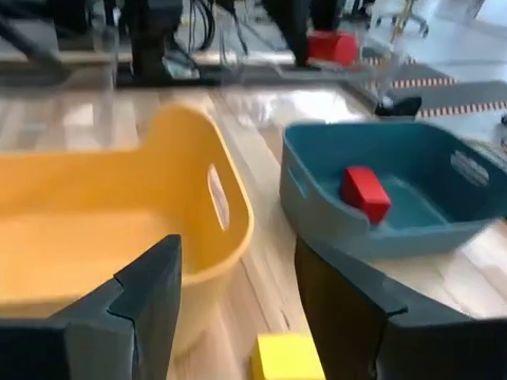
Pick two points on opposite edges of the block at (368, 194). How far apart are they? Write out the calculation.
True span ≈ 5.8 cm
Edges: (344, 175), (388, 209)
Span in the image = √((388 - 344)² + (209 - 175)²) = 56 px
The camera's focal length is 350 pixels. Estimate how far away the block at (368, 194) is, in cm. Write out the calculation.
Depth = focal length × true span / span in the image = 350 × 5.8 / 56 = 36.2 cm
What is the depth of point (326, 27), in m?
0.36
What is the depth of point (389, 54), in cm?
51.7
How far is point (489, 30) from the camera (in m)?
4.63
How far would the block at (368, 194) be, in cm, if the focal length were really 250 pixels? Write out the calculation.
Depth = focal length × true span / span in the image = 250 × 5.8 / 56 = 25.9 cm
